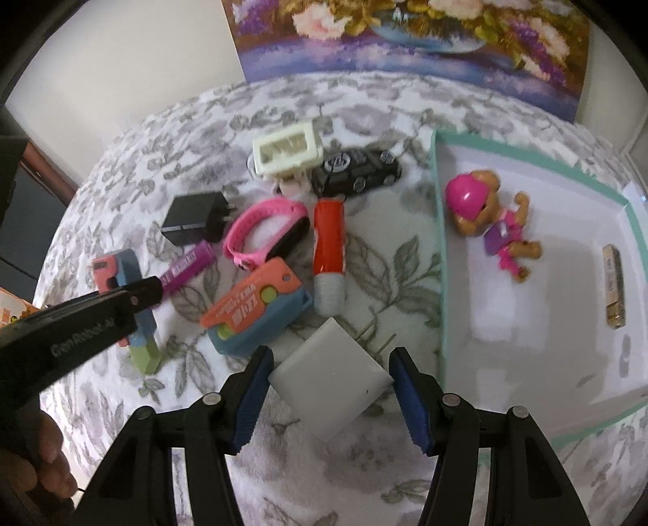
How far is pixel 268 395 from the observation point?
0.146 metres

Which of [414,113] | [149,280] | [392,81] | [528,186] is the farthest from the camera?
[392,81]

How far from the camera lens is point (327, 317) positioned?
0.518ft

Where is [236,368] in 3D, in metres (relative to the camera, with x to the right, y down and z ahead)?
(-0.062, 0.057, 0.155)

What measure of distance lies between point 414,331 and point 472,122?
24.7 cm

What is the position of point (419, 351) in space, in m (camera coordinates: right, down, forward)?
(0.056, 0.040, 0.142)

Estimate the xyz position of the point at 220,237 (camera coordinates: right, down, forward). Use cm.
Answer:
(-9.0, -4.0, 19.3)

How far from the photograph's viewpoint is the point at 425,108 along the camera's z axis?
22.0cm

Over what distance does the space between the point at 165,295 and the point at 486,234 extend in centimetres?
25.7

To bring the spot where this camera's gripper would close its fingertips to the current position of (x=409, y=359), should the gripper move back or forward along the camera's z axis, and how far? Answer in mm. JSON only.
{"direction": "back", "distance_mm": 29}

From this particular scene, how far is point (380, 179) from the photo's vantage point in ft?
0.588

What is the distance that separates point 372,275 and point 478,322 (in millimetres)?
78

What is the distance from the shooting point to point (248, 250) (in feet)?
0.610

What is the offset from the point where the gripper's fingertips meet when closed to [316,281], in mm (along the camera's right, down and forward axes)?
(-8, -38, 21)

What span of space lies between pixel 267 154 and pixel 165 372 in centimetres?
19.1

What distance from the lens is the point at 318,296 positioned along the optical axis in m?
0.150

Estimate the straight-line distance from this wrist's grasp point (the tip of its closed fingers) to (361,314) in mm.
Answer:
37

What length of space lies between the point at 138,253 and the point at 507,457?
0.318m

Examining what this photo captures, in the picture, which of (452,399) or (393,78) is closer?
(452,399)

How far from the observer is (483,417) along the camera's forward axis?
0.067 m

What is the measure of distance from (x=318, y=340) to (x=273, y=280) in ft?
0.191

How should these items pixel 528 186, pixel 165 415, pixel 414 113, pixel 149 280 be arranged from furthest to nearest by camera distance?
pixel 414 113 > pixel 528 186 > pixel 149 280 > pixel 165 415

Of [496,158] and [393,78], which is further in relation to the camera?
[393,78]

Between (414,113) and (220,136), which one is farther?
(220,136)

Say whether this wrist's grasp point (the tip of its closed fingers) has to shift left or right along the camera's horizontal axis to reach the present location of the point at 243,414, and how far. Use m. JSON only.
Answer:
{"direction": "left", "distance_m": 0.031}

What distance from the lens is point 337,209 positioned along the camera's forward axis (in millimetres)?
158

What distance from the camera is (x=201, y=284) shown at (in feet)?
0.599
